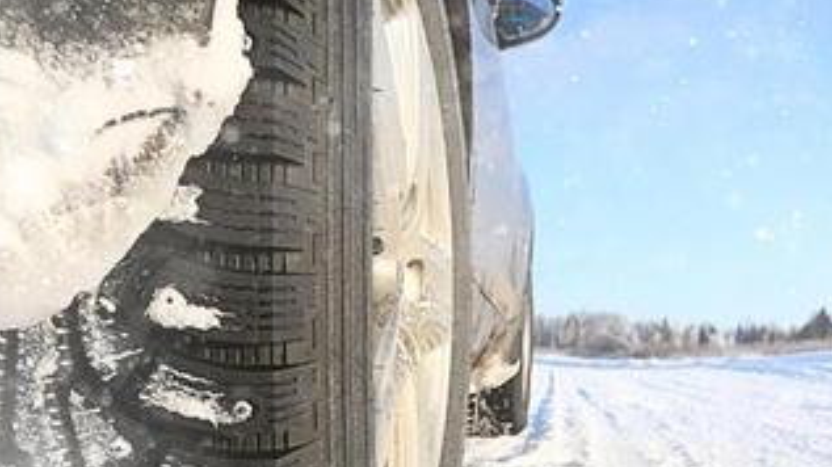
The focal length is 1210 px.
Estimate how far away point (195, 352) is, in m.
1.481
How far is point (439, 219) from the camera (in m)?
2.175
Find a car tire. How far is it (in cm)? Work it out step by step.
Pixel: (520, 386)
Endpoints: (505, 434), (531, 289)
Apparent size = √((531 − 505)² + (434 − 289)²) = 147 px
Physical size ≈ 56.0 cm
Depth = focal length × physical size / apparent size = 1210 × 56.0 / 147 = 461.0 cm
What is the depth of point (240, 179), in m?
1.491
